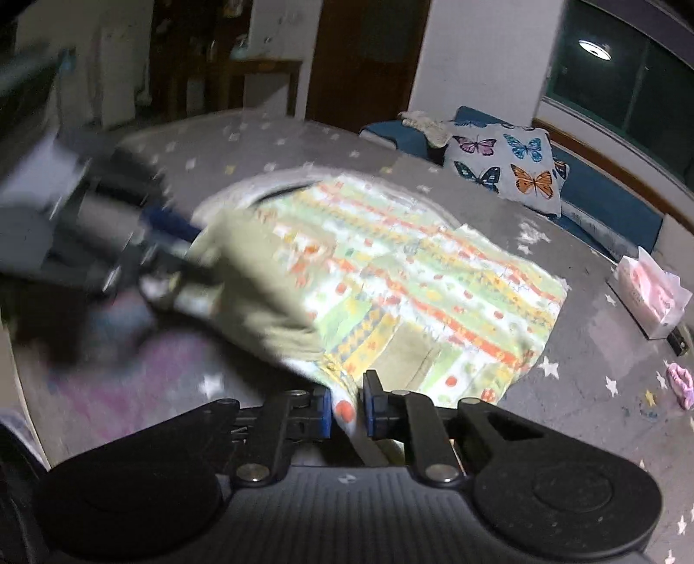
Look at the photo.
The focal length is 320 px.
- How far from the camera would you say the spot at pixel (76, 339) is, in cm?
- roughly 18.5cm
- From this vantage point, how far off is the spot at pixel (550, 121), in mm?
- roughly 1685mm
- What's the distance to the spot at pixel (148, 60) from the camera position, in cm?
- roughly 288.4cm
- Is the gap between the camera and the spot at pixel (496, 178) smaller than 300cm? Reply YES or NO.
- YES
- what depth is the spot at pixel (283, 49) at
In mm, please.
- roughly 2064mm
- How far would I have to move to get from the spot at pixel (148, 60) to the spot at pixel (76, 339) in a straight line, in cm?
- roughly 500.9cm
